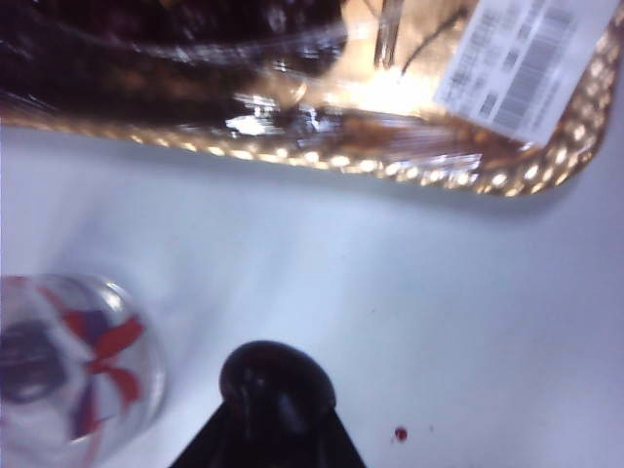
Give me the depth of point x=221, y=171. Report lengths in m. about 0.167 m
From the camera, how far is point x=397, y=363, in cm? about 15.2 cm
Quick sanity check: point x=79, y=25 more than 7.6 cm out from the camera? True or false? true
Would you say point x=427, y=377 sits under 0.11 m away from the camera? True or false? false
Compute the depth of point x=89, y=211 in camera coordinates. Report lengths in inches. about 7.1 in
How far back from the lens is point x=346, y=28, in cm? about 13.5 cm
